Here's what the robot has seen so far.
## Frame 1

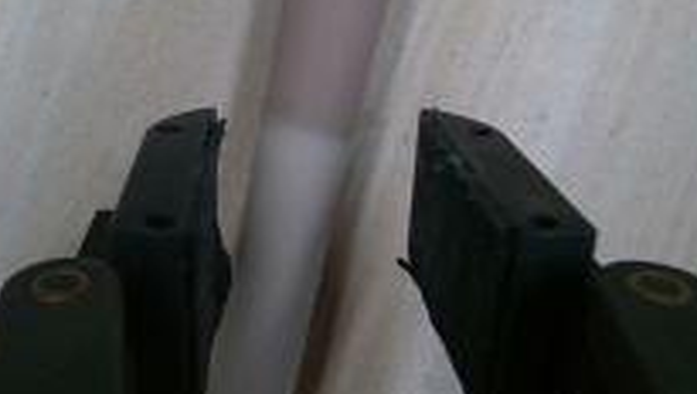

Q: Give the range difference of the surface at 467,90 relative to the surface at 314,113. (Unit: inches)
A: 1.2
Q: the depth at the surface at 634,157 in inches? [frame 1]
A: 5.4
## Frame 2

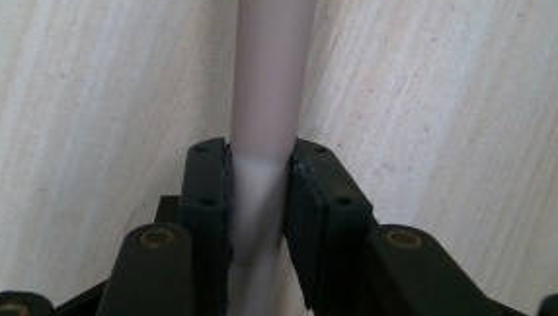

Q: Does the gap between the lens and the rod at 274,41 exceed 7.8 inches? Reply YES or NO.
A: NO
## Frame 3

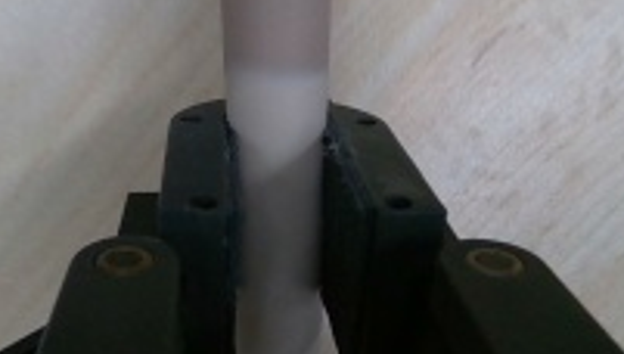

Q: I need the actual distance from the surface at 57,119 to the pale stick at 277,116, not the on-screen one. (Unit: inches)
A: 1.8
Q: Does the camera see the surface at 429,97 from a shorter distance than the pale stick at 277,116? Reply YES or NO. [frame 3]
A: NO
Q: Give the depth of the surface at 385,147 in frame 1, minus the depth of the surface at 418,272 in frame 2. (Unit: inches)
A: 2.5
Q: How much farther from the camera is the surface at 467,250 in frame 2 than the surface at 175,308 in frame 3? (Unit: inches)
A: 2.4
